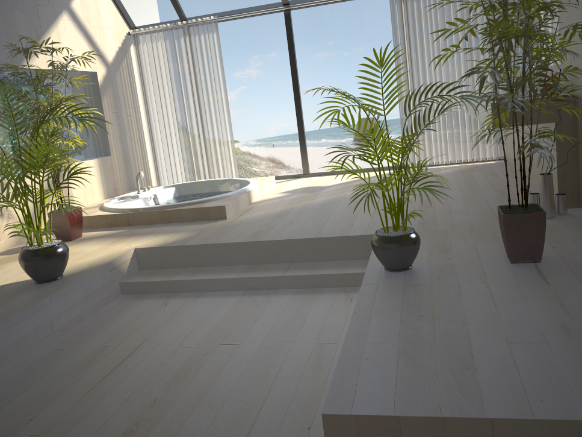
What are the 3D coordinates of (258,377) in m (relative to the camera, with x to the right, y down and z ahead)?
(-0.15, 0.72, 2.47)

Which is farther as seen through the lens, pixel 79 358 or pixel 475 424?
pixel 79 358

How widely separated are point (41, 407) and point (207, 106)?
4.83m

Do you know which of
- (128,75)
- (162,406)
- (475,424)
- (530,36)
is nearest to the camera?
(475,424)

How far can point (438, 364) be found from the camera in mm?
1848

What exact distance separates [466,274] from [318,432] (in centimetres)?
112

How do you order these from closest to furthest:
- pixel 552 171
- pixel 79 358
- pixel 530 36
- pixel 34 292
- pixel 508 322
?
pixel 508 322, pixel 530 36, pixel 79 358, pixel 34 292, pixel 552 171

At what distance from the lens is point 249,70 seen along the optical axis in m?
16.1

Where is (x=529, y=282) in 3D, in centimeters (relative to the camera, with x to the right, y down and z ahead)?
(110, 29, 246)

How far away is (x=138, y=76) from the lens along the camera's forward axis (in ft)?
22.4

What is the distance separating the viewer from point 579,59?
3.30 metres

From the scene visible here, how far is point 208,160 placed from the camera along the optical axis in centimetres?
686

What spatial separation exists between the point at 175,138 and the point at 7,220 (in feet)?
8.79

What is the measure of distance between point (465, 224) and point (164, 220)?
2661 millimetres

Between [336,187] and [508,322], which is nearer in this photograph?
[508,322]

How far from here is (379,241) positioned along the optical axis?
2.77 metres

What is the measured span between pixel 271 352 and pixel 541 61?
1.89m

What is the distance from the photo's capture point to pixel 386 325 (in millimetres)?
2201

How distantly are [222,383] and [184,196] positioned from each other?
158 inches

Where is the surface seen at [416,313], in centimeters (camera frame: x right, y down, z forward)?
(53, 40, 228)

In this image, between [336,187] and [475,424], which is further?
[336,187]

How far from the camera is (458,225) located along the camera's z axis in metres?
3.58

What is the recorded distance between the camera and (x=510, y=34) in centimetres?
240
